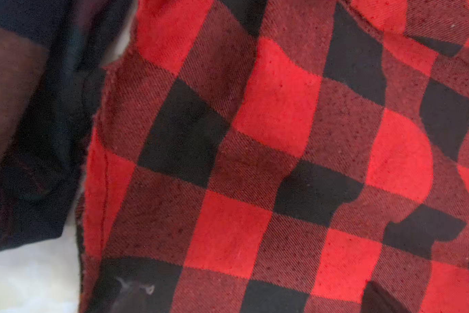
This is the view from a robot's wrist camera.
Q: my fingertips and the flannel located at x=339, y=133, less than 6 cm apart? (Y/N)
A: N
